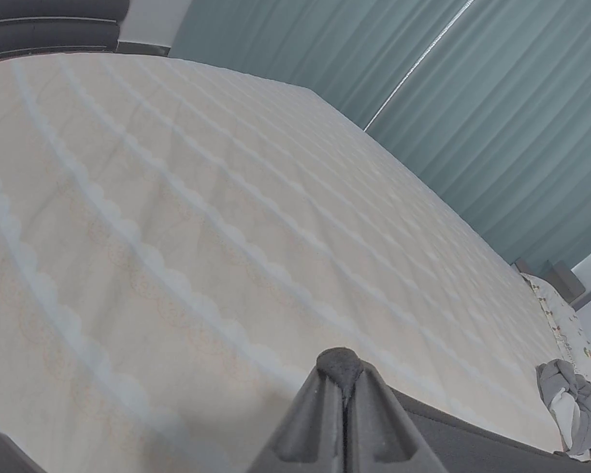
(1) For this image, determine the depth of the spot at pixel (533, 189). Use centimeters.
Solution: 106.8 cm
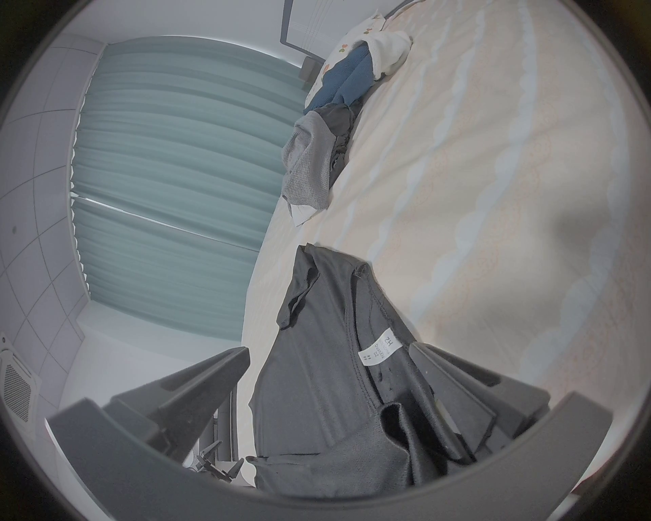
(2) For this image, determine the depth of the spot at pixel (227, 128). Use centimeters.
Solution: 111.3 cm
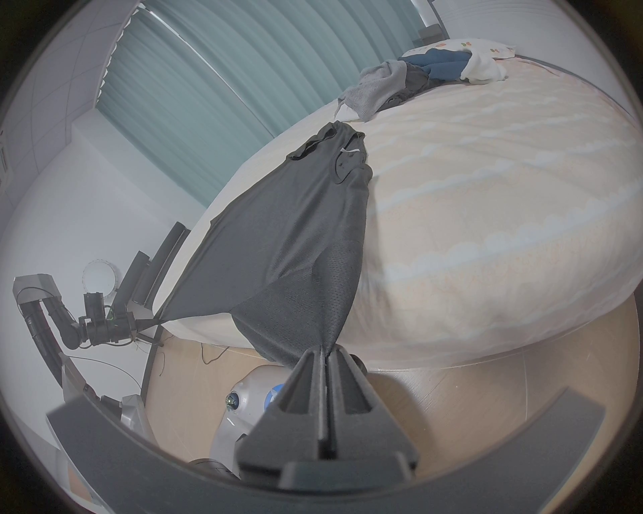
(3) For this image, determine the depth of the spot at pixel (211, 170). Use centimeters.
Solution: 184.4 cm
